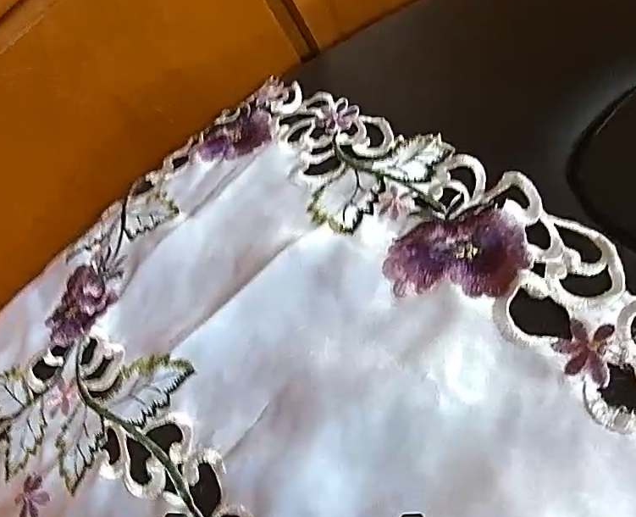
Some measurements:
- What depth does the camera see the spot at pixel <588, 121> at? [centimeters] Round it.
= 24
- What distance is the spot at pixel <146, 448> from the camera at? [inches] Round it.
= 8
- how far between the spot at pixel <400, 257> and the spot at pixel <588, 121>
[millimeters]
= 133
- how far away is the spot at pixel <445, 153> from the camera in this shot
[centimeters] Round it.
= 26
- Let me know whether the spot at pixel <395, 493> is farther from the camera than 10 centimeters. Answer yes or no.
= yes
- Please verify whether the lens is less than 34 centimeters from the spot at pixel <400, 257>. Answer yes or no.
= yes
